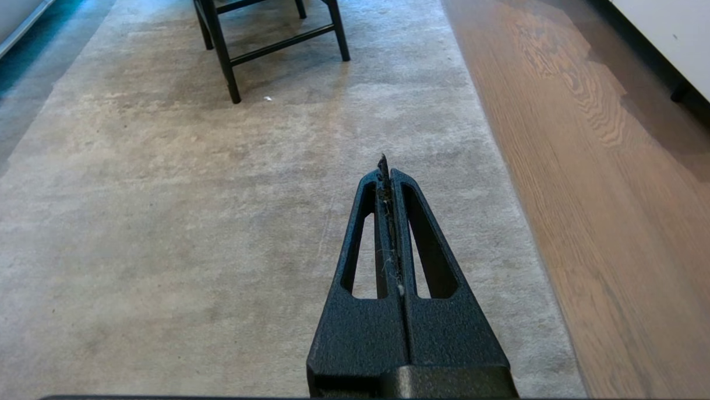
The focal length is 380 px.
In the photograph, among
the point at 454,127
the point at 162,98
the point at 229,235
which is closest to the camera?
the point at 229,235

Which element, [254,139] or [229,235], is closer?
[229,235]

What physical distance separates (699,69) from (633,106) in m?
0.169

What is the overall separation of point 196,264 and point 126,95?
2.524ft

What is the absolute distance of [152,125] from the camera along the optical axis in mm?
1160

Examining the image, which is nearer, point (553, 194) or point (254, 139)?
point (553, 194)

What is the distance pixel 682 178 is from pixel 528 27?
726mm

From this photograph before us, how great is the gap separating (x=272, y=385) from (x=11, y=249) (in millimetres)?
770

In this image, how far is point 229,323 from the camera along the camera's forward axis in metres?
0.765

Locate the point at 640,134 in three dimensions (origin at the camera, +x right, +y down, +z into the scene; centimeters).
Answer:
(75.0, -17.2, 98.5)

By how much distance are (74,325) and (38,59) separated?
1.236 m

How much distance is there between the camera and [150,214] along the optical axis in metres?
0.949

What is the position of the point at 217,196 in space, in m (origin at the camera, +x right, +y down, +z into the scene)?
(-0.356, -0.008, 0.965)

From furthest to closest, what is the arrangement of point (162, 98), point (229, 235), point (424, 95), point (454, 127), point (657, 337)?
point (162, 98) → point (424, 95) → point (454, 127) → point (229, 235) → point (657, 337)

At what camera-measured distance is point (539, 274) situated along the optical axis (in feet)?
2.520

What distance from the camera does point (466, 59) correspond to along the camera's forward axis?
1.242 meters

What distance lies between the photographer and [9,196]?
1.027 m

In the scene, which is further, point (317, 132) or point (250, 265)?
point (317, 132)

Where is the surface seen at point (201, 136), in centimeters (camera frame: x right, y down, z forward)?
(-45.6, -18.7, 110.8)

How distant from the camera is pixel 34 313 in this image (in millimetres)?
811

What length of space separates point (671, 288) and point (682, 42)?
0.630 meters

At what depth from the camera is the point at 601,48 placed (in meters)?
1.224

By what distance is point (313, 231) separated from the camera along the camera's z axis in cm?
87.8
